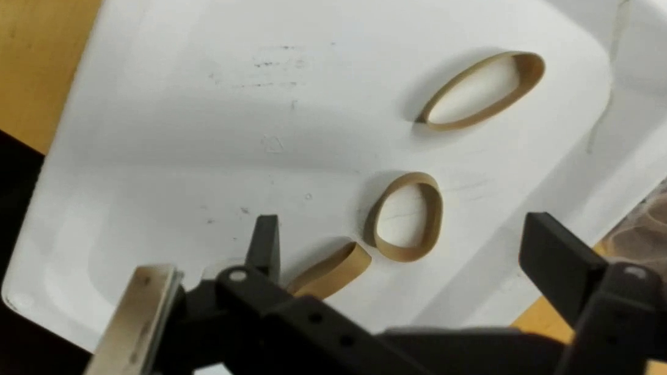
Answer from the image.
**Question:** Looking at this photo, is point (598, 159) farther from the camera than point (238, 248)?
**Answer:** nope

**Question:** Length of the straight line joining point (321, 146) and point (501, 220)? Give it in cm.
**Answer:** 10.0

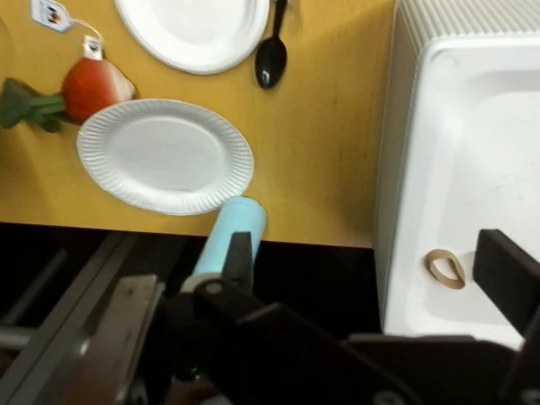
**Question:** Looking at this photo, is the box at pixel (495, 191) farther from the camera than point (115, 225)?
**Answer:** nope

**Question:** Length of the straight line joining point (292, 229) and point (137, 100)? Give it in cm.
**Answer:** 27.2

